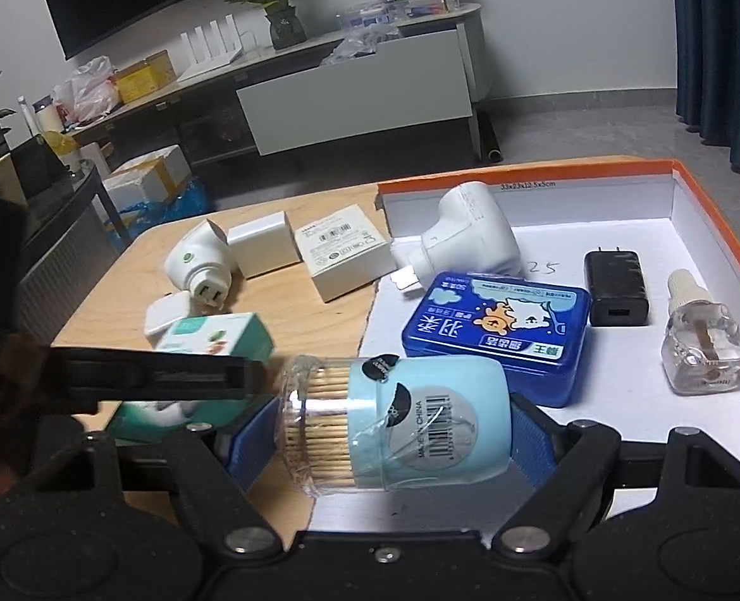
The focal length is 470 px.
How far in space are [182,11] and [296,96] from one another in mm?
768

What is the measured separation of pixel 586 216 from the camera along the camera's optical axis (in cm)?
32.1

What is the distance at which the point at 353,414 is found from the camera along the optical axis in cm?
12.2

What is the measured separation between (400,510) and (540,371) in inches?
3.53

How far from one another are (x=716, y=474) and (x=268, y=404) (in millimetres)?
108

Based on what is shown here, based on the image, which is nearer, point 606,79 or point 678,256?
point 678,256

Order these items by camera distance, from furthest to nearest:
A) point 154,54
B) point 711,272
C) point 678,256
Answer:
1. point 154,54
2. point 678,256
3. point 711,272

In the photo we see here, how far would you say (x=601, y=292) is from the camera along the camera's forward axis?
0.24 meters

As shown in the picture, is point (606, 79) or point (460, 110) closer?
point (460, 110)

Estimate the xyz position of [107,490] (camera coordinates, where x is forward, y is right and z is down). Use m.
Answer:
(0.065, -0.044, 0.032)

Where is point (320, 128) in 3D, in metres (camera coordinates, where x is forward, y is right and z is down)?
(1.203, -0.136, -0.461)

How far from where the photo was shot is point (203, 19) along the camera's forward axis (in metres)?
1.41

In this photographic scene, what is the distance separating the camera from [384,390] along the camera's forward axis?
0.12 metres

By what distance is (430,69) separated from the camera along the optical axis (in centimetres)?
105.8

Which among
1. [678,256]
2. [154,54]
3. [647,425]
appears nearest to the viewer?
[647,425]

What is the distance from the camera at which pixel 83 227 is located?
28.05 inches

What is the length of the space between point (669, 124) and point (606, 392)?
5.051 feet

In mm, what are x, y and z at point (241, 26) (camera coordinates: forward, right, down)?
(1419, -466, -966)

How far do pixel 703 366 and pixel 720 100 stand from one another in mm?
1357

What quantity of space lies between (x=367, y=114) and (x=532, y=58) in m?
0.72

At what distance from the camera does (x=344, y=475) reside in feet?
0.40

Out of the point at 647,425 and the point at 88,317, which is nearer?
the point at 647,425

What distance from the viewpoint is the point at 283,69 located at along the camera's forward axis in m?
1.22
